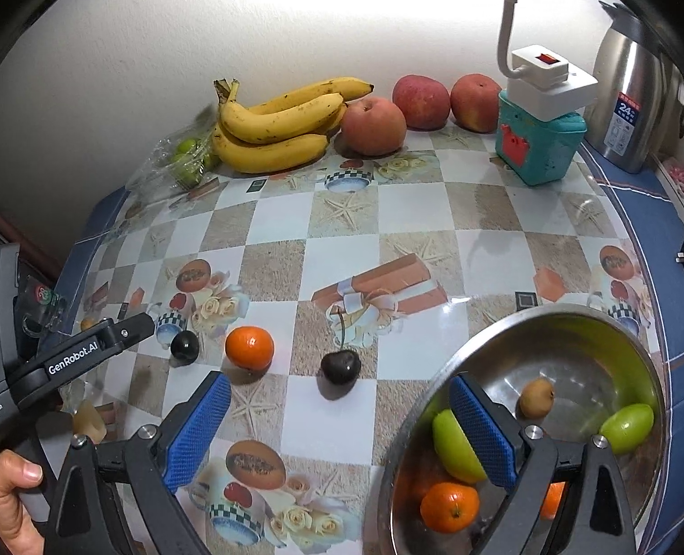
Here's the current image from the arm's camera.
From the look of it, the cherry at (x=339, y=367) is 17.3 cm from the camera.
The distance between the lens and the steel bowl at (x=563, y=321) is 14.2 cm.
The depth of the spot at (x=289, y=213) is 27.5 cm.
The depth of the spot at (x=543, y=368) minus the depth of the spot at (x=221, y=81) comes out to -12.6 cm.
